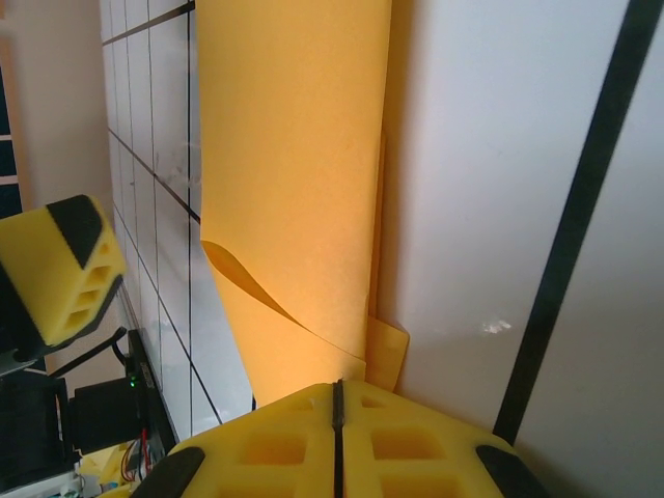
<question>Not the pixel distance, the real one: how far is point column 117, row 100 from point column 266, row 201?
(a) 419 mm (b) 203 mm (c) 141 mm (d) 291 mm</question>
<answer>a</answer>
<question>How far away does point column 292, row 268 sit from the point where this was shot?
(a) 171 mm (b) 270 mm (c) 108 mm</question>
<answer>c</answer>
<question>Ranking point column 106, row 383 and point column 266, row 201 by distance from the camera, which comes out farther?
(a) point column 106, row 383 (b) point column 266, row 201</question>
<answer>a</answer>
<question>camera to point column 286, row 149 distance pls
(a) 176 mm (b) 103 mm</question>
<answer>b</answer>
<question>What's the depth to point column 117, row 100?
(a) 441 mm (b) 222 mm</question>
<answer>a</answer>
